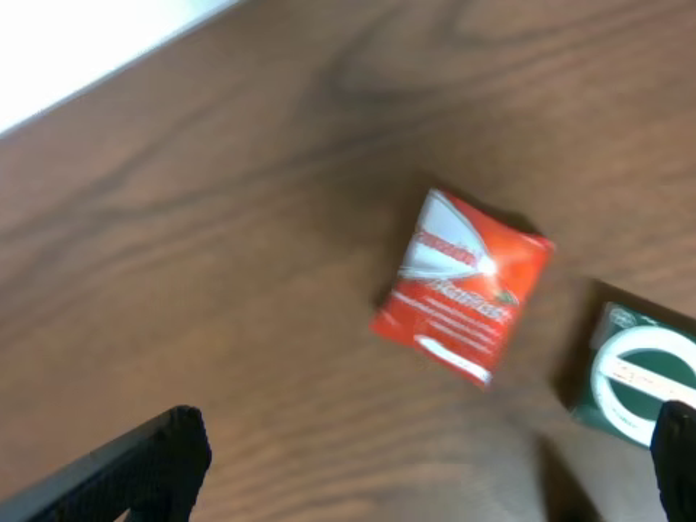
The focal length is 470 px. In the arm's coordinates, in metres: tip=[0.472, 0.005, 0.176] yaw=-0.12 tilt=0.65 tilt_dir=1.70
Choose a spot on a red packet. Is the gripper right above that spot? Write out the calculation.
Red packet: at (474, 261)
Where the gripper would land: (469, 377)
Offset right in the image ≈ 0.004 m
Offset up in the image ≈ 0.060 m
Image right, in the arm's axes = (cos(yaw), sin(yaw)) = (cos(-0.12), sin(-0.12)) = (0.993, -0.120)
Image up, in the arm's axes = (-sin(yaw), cos(yaw)) = (0.120, 0.993)
Move = offset right × image right + offset up × image up = 0.004 × (0.993, -0.120) + 0.060 × (0.120, 0.993) = (0.011, 0.059) m
Target = tip + move = (0.472, 0.005) + (0.011, 0.059) = (0.483, 0.064) m
Distance to move = √(0.011² + 0.059²) = 0.060 m
Lined up (within 0.02 m)? 0.060 ≥ 0.02, so no
